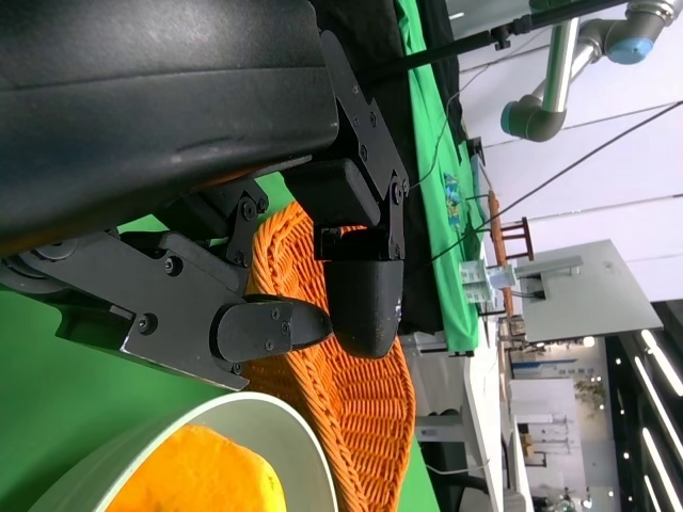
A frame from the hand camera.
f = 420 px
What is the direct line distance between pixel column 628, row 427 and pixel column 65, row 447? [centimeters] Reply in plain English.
Best guess: 557.3 cm.
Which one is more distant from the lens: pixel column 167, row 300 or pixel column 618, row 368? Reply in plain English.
Looks like pixel column 618, row 368.
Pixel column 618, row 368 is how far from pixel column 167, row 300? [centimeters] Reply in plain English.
I'd say 561.0 cm.
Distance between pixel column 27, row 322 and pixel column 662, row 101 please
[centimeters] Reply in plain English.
approx 198.2 cm
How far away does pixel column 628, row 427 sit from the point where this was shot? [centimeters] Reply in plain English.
I'd estimate 447.1 cm.
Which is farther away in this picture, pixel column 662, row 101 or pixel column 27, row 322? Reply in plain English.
My answer is pixel column 662, row 101.
